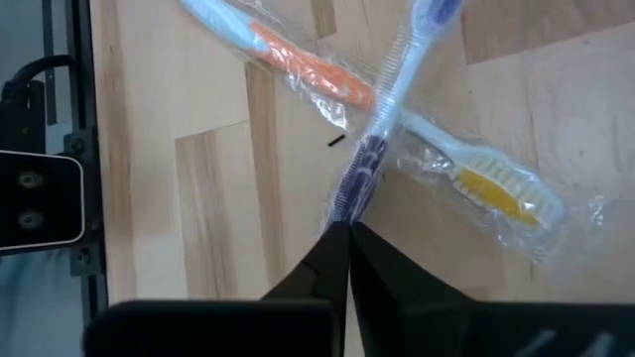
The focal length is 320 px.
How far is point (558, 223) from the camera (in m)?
0.097
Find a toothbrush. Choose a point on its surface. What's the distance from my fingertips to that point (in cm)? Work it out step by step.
Where the fingertips would meet: pixel (349, 235), depth: about 10.9 cm
Toothbrush: pixel (239, 29), depth: about 13.9 cm
Forward = object depth - fingertip depth = 13.9 - 10.9 = 3.0 cm
Right of the fingertips: about -4.4 cm
Down from the fingertips: about -8.4 cm
Total distance = sqrt(forward^2 + right^2 + down^2) = sqrt(3.0^2 + (-4.4)^2 + (-8.4)^2) = 9.9 cm
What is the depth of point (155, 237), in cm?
16.0
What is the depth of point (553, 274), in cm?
9.7
